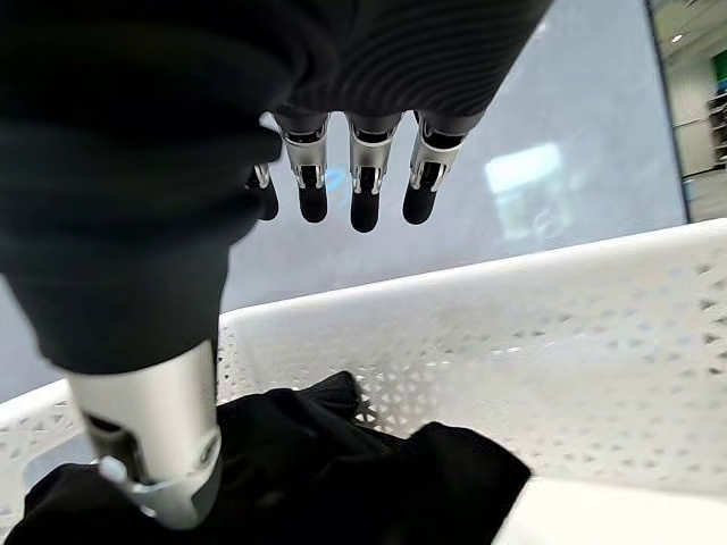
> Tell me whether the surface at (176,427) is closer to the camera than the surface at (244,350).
Yes
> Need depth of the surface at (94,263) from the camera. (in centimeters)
5.2 centimetres
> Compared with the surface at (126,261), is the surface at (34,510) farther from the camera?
Yes
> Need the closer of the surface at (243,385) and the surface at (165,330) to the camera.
The surface at (165,330)
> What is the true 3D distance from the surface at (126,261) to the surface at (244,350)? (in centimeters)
33.2 centimetres
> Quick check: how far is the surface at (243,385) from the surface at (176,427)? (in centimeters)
30.2 centimetres
